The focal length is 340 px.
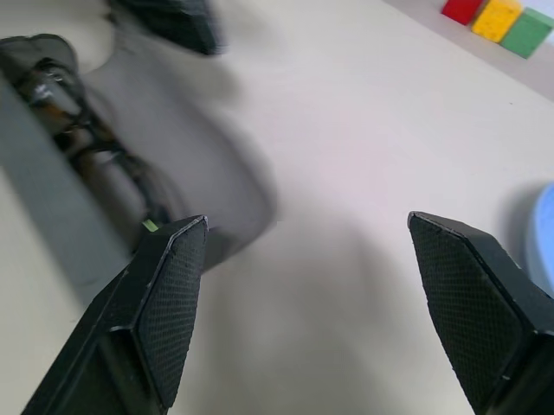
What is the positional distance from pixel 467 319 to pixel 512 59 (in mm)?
487

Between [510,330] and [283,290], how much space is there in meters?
0.091

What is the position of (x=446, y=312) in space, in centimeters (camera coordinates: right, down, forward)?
(4.1, 2.5, 8.0)

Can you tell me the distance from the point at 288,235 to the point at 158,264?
3.85 inches

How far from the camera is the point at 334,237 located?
0.164 meters

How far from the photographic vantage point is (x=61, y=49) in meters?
0.177

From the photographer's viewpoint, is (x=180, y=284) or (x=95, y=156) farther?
(x=95, y=156)

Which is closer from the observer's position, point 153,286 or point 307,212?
point 153,286

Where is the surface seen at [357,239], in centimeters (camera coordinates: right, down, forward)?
(4.0, 1.5, 16.5)

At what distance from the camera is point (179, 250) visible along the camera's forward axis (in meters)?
0.078

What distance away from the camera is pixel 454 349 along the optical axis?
0.076m

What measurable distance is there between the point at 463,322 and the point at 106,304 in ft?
0.235

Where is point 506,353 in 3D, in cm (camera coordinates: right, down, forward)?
(4.1, 2.6, 6.0)

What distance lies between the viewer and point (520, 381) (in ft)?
0.194

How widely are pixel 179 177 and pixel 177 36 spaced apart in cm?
6.5

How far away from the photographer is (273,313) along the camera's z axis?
0.132 m

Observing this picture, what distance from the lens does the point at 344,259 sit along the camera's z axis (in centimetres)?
15.6

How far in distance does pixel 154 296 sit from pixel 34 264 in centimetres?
9.4

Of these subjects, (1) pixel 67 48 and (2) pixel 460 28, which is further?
(2) pixel 460 28

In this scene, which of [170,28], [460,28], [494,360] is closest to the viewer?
[494,360]

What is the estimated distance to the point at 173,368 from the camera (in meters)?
0.072

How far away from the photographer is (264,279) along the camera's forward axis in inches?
5.61

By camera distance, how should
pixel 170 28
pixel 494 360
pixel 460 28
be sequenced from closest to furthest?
pixel 494 360
pixel 170 28
pixel 460 28
